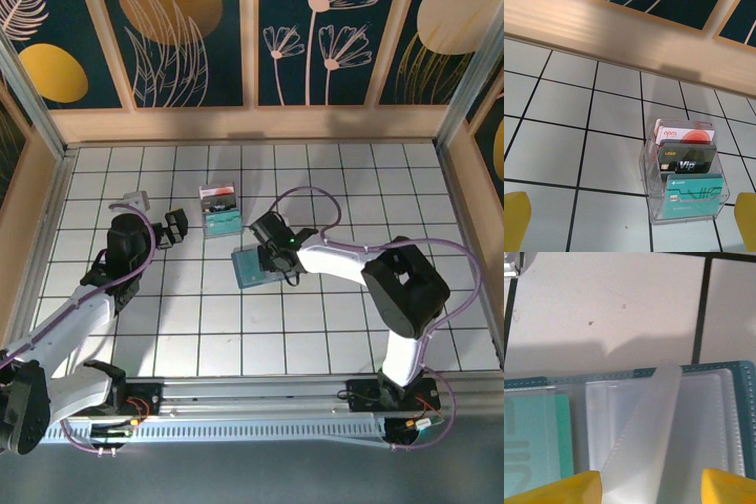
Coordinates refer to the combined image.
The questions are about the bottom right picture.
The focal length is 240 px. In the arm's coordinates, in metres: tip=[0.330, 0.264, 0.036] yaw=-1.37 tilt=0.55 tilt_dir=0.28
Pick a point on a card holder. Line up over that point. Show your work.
Card holder: pixel (749, 411)
Where the gripper would land: (652, 471)
Gap right in the picture: about 0.046 m
Gap up in the picture: about 0.027 m
Picture right, in the arm's axes = (cos(yaw), sin(yaw)) = (cos(-1.37), sin(-1.37)) = (0.199, -0.980)
Picture up, in the arm's axes = (-sin(yaw), cos(yaw)) = (0.980, 0.199)
Move = gap right * picture right + gap up * picture up = 0.046 * (0.199, -0.980) + 0.027 * (0.980, 0.199) = (0.036, -0.040) m
New position = tip + move = (0.330, 0.264) + (0.036, -0.040) = (0.366, 0.224) m
Distance to move = sqrt(0.036^2 + (-0.040)^2) = 0.054 m
Already lined up (within 0.02 m)? 0.054 >= 0.02, so no
